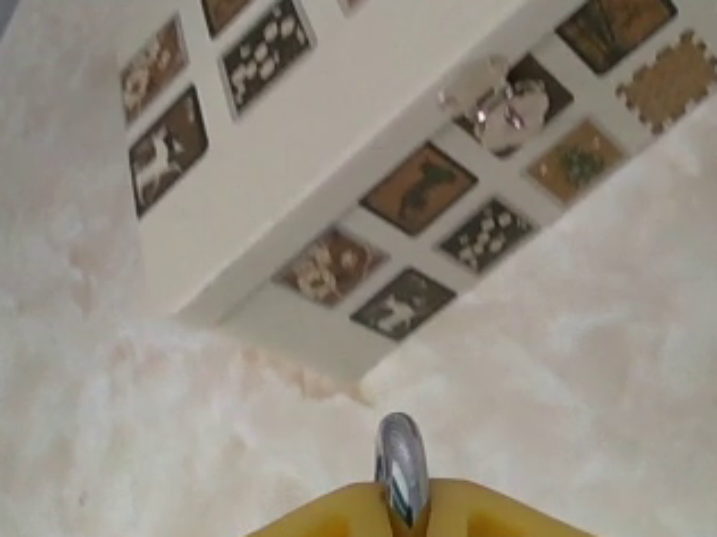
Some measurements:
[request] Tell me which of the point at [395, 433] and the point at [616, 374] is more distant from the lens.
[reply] the point at [616, 374]
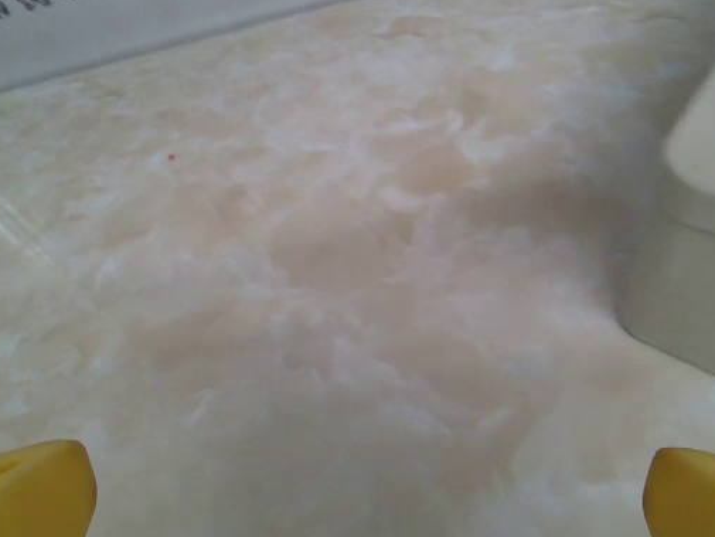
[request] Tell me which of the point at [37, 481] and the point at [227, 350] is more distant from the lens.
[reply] the point at [227, 350]
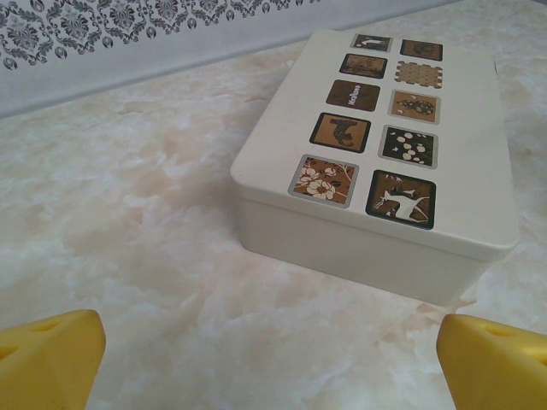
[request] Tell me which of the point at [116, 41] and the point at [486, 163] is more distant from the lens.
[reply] the point at [116, 41]
